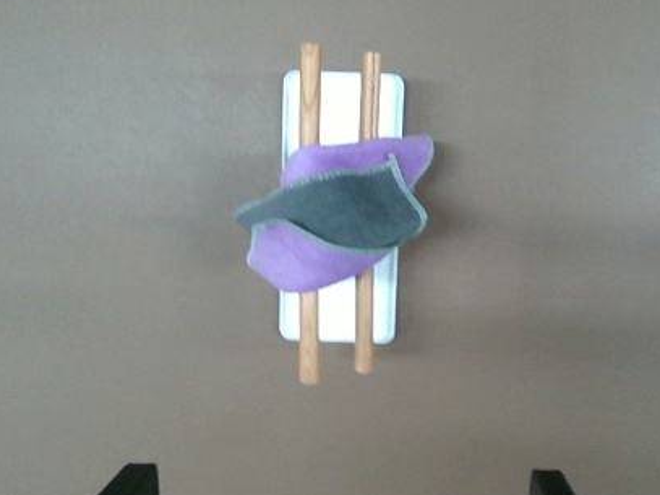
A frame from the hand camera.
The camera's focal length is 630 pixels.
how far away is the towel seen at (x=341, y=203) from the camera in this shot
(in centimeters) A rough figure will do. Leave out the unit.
43

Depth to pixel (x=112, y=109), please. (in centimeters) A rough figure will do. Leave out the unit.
58

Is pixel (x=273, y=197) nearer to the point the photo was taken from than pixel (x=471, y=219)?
Yes.

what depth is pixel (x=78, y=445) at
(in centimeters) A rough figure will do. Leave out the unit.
62

